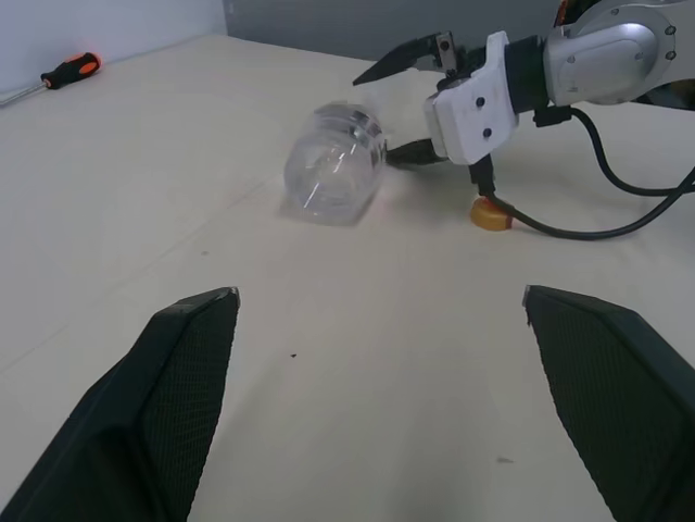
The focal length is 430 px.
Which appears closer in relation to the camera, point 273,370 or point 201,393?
point 201,393

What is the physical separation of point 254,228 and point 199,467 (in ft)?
0.825

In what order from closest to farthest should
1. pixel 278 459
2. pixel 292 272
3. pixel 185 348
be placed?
pixel 185 348, pixel 278 459, pixel 292 272

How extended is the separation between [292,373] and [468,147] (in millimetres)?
169

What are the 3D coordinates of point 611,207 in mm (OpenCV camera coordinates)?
(207, -44, 332)

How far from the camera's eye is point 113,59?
61.7cm

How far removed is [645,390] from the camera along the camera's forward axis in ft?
0.209

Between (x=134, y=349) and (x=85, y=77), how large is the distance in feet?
2.117

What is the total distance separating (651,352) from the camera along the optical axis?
2.59 inches

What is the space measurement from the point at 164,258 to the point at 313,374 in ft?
0.458

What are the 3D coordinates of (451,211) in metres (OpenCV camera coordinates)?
(0.081, -0.040, 0.333)

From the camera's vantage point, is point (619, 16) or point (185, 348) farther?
point (619, 16)

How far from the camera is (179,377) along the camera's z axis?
0.069 m

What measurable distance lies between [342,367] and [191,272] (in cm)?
12.3

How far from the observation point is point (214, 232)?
0.311m

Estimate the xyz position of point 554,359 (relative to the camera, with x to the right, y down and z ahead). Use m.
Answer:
(0.044, 0.021, 0.090)

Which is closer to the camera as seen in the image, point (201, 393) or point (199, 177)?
point (201, 393)

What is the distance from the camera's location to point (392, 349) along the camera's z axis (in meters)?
0.232

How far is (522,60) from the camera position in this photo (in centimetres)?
27.4

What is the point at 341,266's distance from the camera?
28.5 centimetres

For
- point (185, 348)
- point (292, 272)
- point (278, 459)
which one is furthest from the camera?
point (292, 272)

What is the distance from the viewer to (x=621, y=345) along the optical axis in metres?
0.069

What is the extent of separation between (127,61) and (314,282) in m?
0.563
